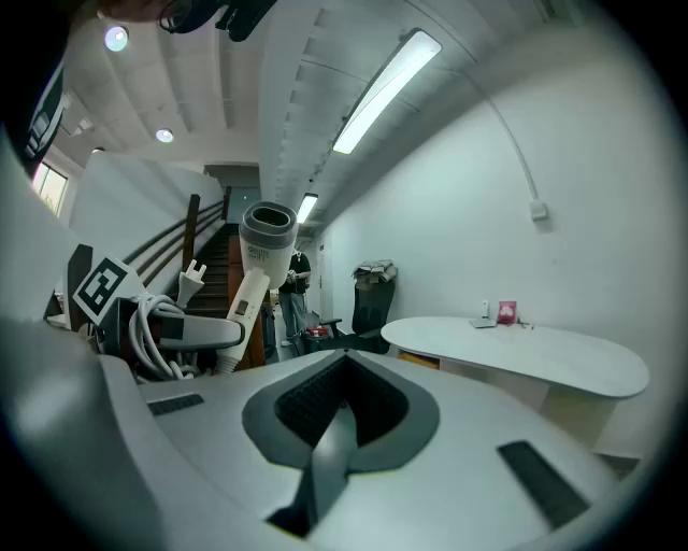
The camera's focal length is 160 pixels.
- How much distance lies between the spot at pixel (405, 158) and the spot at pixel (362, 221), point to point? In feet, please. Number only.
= 3.1
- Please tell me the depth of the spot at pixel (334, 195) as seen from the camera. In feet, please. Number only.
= 9.2
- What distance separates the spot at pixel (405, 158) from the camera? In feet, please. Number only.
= 4.3
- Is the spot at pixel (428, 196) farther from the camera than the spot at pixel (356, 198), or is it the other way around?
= spot at pixel (356, 198)
